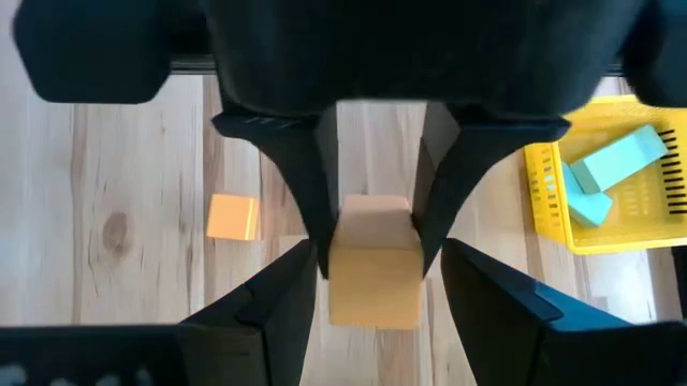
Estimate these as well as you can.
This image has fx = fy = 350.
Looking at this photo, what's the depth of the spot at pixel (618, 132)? 12.2 in
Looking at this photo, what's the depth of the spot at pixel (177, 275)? 10.4 in
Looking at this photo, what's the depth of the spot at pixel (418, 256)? 4.0 in
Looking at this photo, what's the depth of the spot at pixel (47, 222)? 10.1 in
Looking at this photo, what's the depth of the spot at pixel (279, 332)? 2.6 in
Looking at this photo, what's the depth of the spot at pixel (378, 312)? 4.3 in
